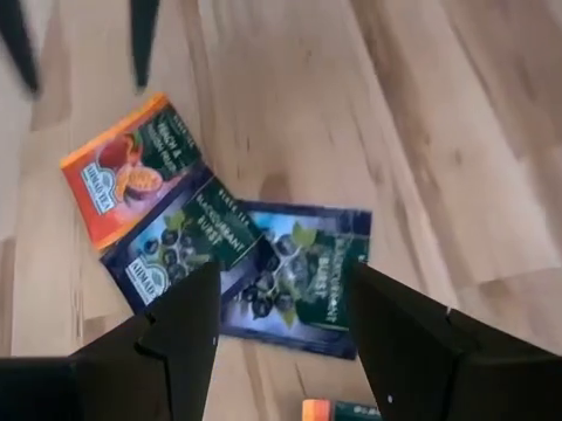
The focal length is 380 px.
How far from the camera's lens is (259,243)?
0.177 metres

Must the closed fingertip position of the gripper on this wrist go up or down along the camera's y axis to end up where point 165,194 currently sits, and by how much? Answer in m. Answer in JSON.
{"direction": "up", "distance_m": 0.027}

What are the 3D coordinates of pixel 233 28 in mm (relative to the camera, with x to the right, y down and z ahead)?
(-29, -111, 228)

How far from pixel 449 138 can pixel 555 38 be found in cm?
7.2

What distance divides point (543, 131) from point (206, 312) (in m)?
0.174

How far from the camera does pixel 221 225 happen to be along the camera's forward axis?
18.2 centimetres

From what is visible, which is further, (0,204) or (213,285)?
(0,204)

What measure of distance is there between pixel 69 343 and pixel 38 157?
0.385 ft

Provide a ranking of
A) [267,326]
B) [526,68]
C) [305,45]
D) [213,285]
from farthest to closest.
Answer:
1. [305,45]
2. [526,68]
3. [267,326]
4. [213,285]

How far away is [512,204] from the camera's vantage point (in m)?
0.170

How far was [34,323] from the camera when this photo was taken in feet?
0.625

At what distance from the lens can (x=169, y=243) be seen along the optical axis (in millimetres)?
184

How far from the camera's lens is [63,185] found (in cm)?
21.4

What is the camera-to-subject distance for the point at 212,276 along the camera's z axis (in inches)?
3.62

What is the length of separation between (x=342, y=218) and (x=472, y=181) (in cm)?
6.0

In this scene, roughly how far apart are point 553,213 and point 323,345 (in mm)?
111

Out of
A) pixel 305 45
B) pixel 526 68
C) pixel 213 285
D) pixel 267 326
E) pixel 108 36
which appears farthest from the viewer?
pixel 108 36

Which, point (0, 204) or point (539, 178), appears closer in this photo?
point (539, 178)

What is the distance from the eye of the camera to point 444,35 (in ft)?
0.659

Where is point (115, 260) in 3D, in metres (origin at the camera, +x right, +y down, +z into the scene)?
(-0.086, 0.026, 0.191)

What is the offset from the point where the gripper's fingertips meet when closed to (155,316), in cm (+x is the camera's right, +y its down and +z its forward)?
(-2.6, 0.1, -4.1)

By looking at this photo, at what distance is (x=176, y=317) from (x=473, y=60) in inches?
7.65

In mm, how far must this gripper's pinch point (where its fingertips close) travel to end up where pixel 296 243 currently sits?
66

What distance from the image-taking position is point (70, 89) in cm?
23.6

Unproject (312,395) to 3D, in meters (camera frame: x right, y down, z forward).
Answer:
(0.013, 0.078, 0.159)

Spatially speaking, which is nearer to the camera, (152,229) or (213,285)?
(213,285)

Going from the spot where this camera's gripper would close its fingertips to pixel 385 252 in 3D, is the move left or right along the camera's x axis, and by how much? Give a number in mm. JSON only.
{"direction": "right", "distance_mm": 44}
